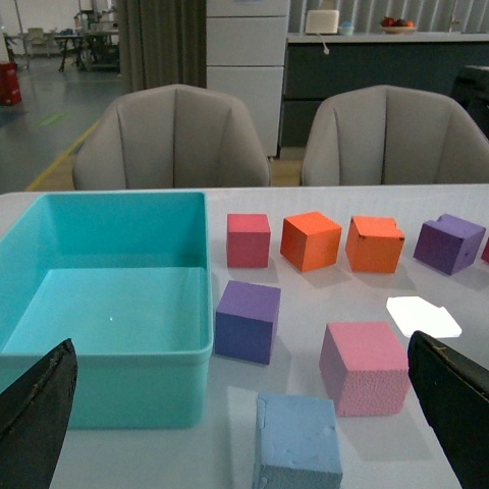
Q1. Up or down from the gripper's aim in the wrist cam: how far to the pink block at (365, 368)? Round it. Say it as you would aloud.
A1. Down: nineteen centimetres.

Q2. How far should you strafe to line up with the pink block at (365, 368)? Round it. Say it as you would aloud.
A2. Right: fourteen centimetres.

Q3. Suppose you drive the end effector forward by 9.2 centimetres. Would you still come up short of the pink block at (365, 368)? (Y/N)
A3. Y.

